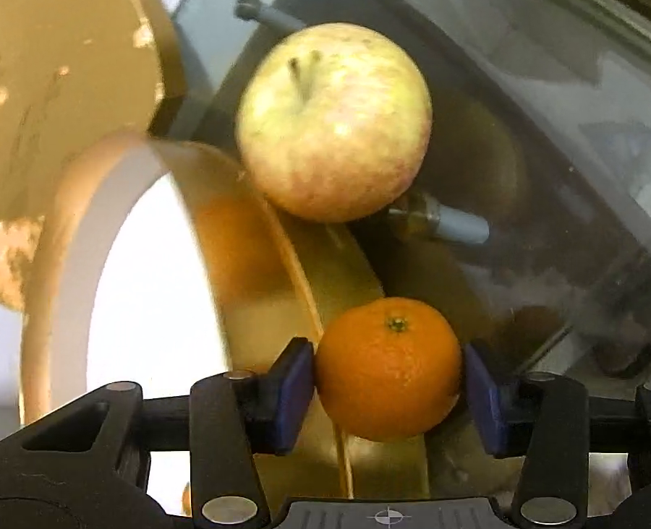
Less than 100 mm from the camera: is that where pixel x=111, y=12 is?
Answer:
no
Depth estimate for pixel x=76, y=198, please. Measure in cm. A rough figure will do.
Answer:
roughly 37 cm
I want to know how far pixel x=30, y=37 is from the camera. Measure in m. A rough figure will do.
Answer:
roughly 0.37 m
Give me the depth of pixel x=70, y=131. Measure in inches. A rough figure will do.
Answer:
roughly 15 in
